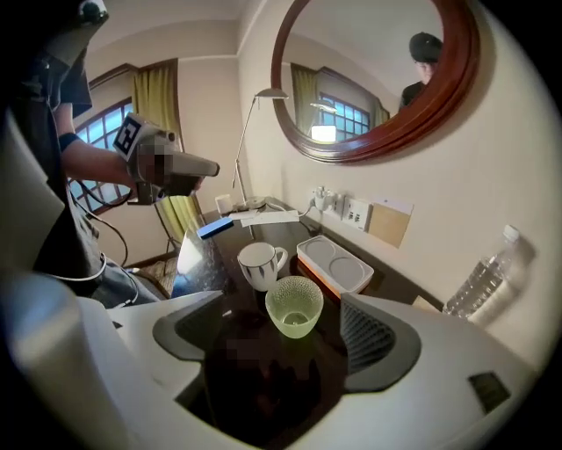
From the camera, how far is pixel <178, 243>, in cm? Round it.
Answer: 132 cm
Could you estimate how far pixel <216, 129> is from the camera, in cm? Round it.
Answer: 102 cm
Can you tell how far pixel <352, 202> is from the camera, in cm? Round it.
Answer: 37 cm
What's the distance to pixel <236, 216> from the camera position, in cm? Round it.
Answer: 67 cm
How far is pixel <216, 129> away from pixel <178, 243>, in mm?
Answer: 1305 mm
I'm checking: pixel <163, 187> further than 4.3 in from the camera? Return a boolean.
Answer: true
